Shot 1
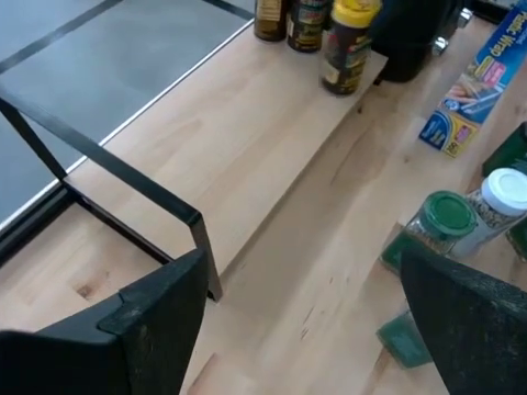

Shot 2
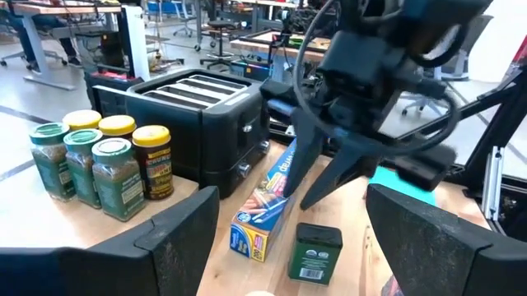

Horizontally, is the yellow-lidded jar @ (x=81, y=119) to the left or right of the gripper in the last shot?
left
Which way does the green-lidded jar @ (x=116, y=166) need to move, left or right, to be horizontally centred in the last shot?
right
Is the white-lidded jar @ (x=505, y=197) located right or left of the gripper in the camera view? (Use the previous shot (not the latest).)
right
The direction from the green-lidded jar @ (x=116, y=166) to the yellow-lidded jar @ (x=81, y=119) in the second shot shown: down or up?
up
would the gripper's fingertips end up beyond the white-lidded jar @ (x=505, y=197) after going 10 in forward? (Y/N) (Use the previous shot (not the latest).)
Y
